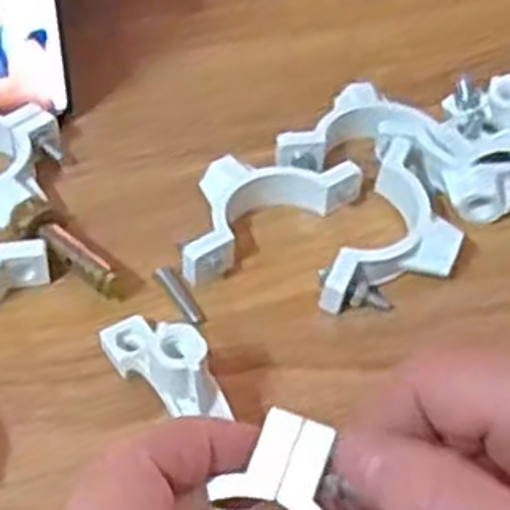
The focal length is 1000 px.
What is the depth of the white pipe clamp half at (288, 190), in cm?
42.1
